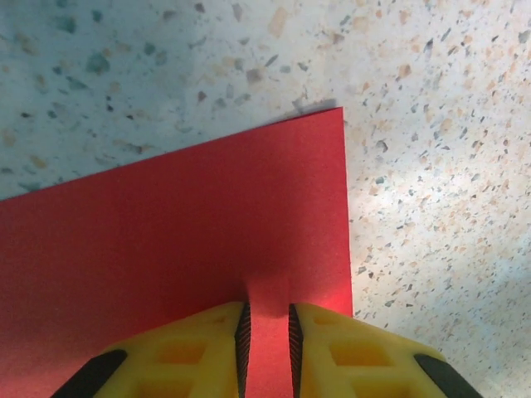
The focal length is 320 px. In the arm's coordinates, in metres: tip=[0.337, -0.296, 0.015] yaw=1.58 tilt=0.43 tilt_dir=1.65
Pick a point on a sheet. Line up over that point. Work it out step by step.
Sheet: at (167, 240)
Where the gripper would land: (267, 313)
Error right in the image ≈ -0.025 m
Error up in the image ≈ 0.031 m
Image right, in the arm's axes = (cos(yaw), sin(yaw)) = (cos(1.58), sin(1.58)) = (-0.009, 1.000)
Image up, in the arm's axes = (-sin(yaw), cos(yaw)) = (-1.000, -0.009)
Move = error right × image right + error up × image up = -0.025 × (-0.009, 1.000) + 0.031 × (-1.000, -0.009) = (-0.031, -0.025) m
Target = tip + move = (0.337, -0.296) + (-0.031, -0.025) = (0.306, -0.321) m
Distance to move = √((-0.031)² + (-0.025)²) = 0.040 m
Lined up to begin with (within 0.02 m)? 0.040 ≥ 0.02, so no
